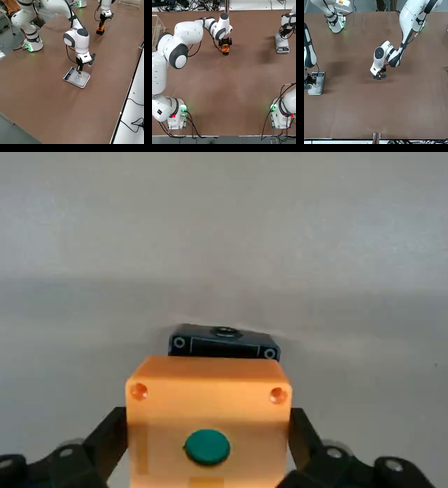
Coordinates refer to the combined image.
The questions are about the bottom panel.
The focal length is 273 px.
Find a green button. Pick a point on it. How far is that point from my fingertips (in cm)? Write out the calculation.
Where the fingertips would meet: at (210, 411), depth ≈ 15.6 cm
Green button: at (206, 447), depth ≈ 12.9 cm
Ahead = object depth − fingertip depth = 12.9 − 15.6 = -2.7 cm
Right of the fingertips ≈ 0.0 cm
Down from the fingertips ≈ 0.8 cm
Total distance = √(ahead² + right² + down²) = √((-2.7)² + 0.0² + 0.8²) = 2.8 cm
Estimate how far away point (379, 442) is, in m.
0.22
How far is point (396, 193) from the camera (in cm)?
18.3
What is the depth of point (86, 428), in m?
0.21
